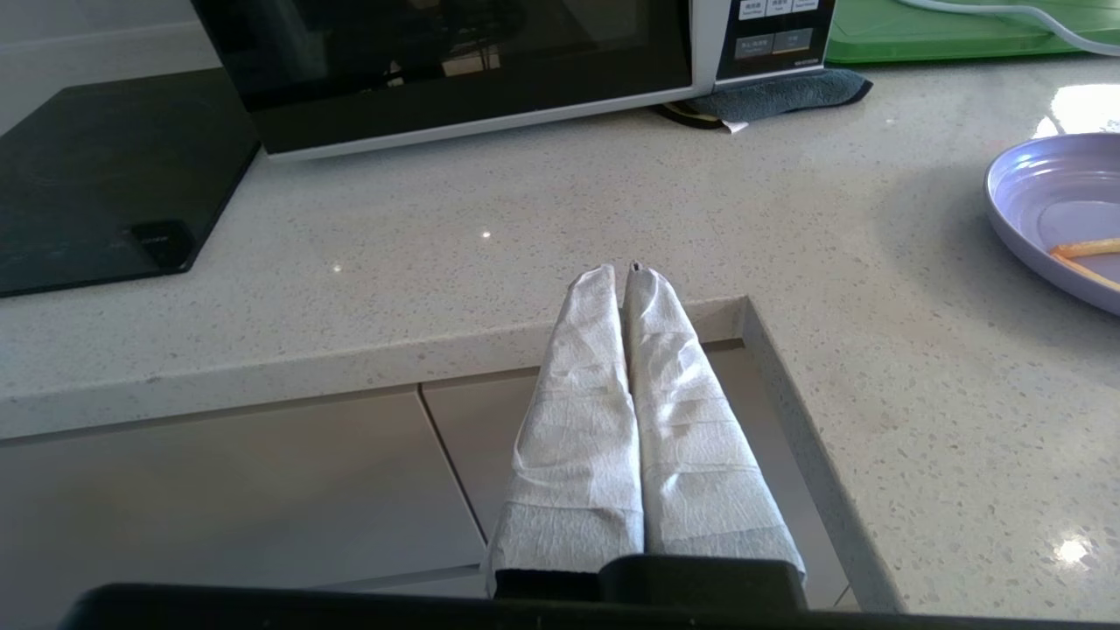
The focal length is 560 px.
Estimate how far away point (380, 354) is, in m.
0.337
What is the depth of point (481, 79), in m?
0.442
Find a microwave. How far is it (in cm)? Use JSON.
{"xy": [363, 75], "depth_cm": 42.9}
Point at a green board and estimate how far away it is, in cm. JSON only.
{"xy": [885, 31], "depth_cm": 55.0}
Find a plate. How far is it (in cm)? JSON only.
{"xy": [1055, 173], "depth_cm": 38.6}
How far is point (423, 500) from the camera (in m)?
0.463
